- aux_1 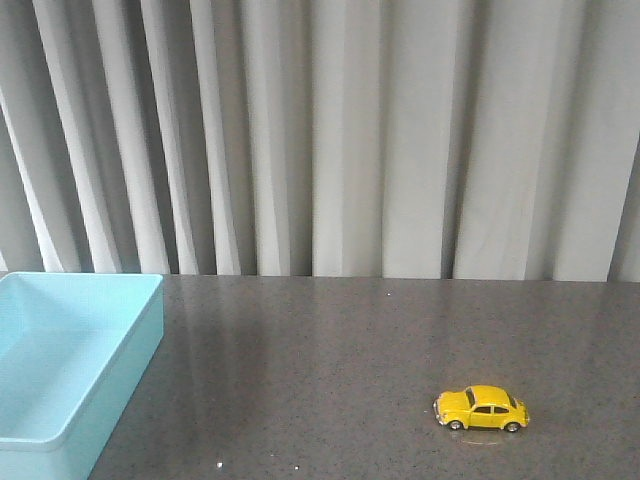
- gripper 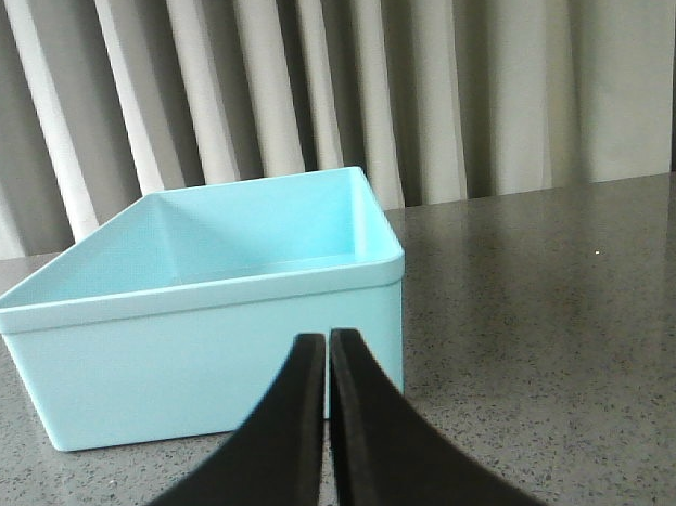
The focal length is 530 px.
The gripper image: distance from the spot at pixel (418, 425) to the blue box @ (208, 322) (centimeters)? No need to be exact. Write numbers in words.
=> Twenty-four centimetres
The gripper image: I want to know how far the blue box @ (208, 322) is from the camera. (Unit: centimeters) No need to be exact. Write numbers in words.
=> Thirty centimetres
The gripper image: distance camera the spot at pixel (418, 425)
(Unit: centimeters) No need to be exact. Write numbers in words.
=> Eight centimetres
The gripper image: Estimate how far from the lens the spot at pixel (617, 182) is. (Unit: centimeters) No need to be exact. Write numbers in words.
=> Seventy-five centimetres
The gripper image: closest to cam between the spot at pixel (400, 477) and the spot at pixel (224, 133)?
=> The spot at pixel (400, 477)
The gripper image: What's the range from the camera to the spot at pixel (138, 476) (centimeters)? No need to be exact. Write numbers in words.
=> Thirty-one centimetres
